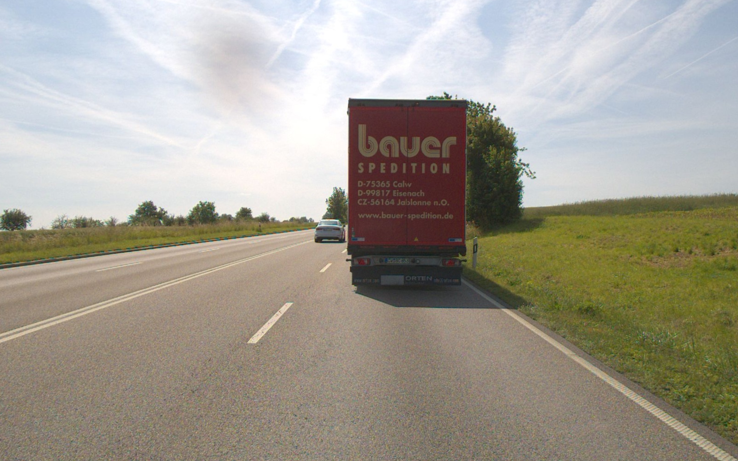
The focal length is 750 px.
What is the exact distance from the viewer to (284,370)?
747 cm

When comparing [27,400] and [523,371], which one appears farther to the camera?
[523,371]

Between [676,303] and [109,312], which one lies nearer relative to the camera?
[109,312]

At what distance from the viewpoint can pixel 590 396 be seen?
658 cm

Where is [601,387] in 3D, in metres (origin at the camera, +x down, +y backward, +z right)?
(1.38, -6.93, 2.15)

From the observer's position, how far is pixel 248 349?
8.84 metres

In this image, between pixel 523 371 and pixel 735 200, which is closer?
pixel 523 371

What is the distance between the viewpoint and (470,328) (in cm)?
1055

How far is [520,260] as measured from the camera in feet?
84.8

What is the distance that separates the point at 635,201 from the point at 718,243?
37.1 metres

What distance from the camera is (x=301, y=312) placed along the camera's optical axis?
1206cm

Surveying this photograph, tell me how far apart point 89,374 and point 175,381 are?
3.37 feet

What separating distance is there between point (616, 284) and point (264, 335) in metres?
10.8

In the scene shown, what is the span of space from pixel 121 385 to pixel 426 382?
2.80 meters

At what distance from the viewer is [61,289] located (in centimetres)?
1590

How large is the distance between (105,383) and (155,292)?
867cm

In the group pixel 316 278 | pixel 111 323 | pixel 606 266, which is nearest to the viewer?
pixel 111 323

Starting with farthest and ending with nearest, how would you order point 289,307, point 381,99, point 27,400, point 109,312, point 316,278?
point 316,278, point 381,99, point 289,307, point 109,312, point 27,400

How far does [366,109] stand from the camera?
15.5 m

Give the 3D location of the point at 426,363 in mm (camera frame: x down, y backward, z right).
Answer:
(1341, -7888, 602)

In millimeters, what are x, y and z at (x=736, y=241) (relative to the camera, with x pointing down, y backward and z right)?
(381, -27779, 13696)

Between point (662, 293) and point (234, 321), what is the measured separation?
29.7 feet

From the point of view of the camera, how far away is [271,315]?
38.3 ft
